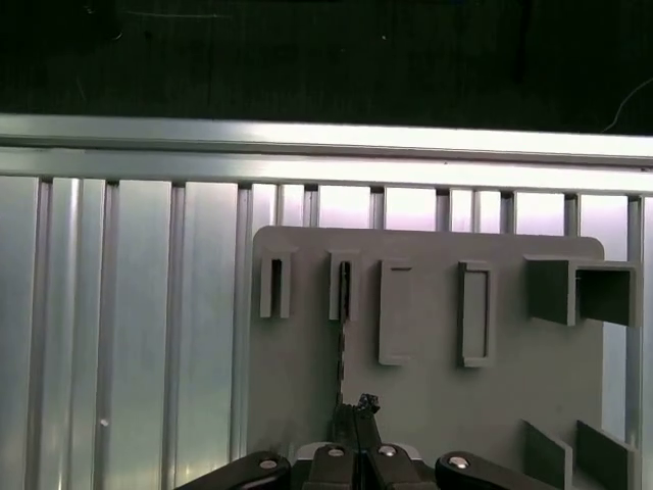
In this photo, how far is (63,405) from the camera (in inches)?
9.31

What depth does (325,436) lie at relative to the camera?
23.2 centimetres

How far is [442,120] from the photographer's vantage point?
1.061 meters

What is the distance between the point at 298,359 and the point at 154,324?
3.45 inches

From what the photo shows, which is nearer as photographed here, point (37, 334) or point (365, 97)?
point (37, 334)

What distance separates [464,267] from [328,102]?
0.916m

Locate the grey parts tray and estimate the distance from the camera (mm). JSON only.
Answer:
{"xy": [428, 408], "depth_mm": 234}

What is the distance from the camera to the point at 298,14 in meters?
1.060

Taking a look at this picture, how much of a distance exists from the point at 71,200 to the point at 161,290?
7.6 cm

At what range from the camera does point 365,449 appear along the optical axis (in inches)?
4.93

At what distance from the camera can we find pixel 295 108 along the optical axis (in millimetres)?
1047

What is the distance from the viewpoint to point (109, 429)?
237mm

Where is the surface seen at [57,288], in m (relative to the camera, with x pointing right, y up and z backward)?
(-0.158, -0.022, -0.237)

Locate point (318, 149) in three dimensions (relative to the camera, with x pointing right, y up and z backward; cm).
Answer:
(-0.4, 6.0, -24.3)

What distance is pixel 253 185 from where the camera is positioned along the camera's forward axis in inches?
9.51

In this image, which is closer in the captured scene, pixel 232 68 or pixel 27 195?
pixel 27 195

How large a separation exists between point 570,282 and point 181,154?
0.736ft
